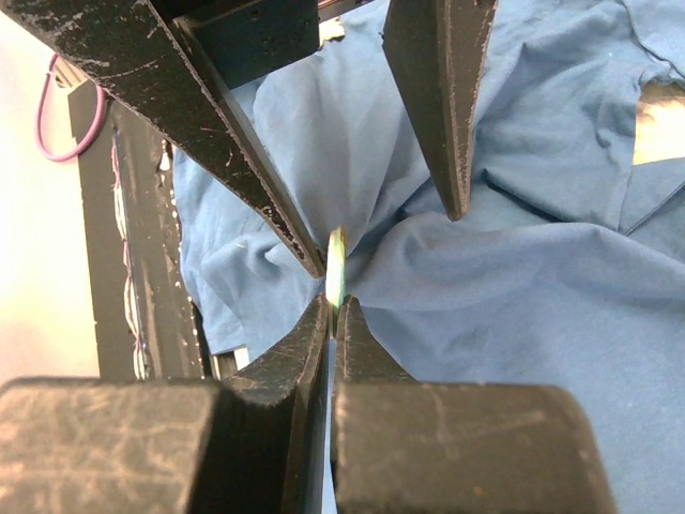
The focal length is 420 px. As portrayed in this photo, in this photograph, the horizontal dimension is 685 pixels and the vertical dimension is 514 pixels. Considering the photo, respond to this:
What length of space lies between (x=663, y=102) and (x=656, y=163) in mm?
45

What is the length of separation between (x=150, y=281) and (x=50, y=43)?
354mm

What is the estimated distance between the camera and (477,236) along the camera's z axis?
0.244 meters

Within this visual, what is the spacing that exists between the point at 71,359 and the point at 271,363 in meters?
0.428

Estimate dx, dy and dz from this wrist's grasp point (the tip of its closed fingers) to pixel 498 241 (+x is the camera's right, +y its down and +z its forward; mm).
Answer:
(90, -26, 93)

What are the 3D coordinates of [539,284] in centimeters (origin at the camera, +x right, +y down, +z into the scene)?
(12.0, 1.9, 26.6)

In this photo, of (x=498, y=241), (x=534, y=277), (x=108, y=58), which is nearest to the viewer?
(x=108, y=58)

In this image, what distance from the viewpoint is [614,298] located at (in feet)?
0.823

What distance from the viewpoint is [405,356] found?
285 mm

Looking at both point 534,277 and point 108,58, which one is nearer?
point 108,58

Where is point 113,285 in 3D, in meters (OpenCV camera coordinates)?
(-0.234, 0.030, 0.412)

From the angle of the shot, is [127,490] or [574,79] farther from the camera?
[574,79]

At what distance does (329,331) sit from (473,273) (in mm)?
160

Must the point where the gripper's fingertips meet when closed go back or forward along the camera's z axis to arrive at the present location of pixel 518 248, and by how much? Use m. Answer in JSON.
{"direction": "forward", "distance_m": 0.094}

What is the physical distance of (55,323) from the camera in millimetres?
433

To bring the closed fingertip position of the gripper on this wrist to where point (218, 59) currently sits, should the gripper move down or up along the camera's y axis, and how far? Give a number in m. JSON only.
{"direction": "up", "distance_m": 0.082}

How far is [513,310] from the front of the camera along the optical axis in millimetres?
274

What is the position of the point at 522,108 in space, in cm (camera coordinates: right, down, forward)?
(12.1, -10.3, 29.5)

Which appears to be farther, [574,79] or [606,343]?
[574,79]

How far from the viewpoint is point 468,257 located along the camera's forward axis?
0.796 ft

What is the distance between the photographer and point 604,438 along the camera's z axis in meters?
0.244

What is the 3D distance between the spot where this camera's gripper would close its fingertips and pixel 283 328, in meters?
0.177

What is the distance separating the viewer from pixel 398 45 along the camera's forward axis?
141 millimetres

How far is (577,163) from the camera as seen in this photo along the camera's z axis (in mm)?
277

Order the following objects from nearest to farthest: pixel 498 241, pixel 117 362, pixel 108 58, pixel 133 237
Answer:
pixel 108 58 < pixel 498 241 < pixel 117 362 < pixel 133 237

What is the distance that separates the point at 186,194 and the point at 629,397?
38.3 centimetres

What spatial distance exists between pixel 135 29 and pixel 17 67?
2.176 ft
